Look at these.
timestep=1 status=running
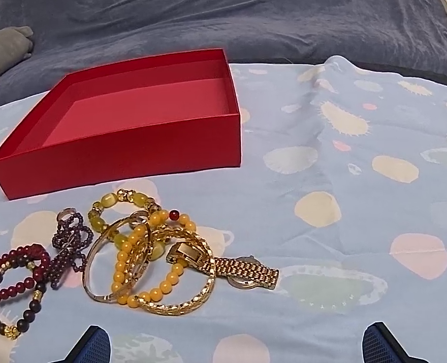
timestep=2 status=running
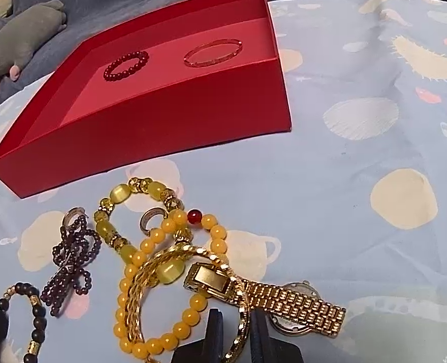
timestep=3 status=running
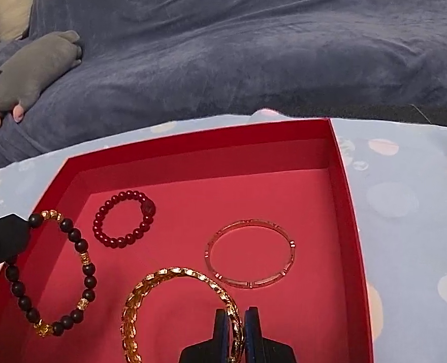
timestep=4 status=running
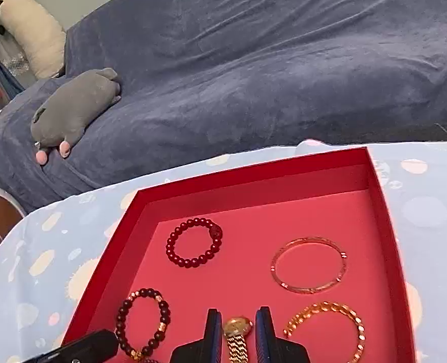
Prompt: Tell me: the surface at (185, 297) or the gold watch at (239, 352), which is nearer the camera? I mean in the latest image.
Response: the gold watch at (239, 352)

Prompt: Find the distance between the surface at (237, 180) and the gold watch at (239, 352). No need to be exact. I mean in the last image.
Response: about 17 centimeters

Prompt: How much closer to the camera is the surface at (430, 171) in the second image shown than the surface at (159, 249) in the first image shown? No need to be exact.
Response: 6 centimeters

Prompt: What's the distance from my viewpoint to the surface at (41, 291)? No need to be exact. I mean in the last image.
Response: about 35 centimeters

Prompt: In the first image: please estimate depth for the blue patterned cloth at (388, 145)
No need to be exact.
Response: about 30 centimeters

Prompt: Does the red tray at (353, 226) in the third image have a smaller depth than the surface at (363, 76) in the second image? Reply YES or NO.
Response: YES

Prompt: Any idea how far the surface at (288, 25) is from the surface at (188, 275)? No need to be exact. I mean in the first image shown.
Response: about 110 centimeters

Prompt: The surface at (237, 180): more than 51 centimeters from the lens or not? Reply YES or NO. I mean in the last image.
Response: NO

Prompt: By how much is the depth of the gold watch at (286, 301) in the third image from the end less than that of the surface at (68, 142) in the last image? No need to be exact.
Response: 91 centimeters

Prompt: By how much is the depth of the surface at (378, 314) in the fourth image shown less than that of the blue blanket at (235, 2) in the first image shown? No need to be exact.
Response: 97 centimeters

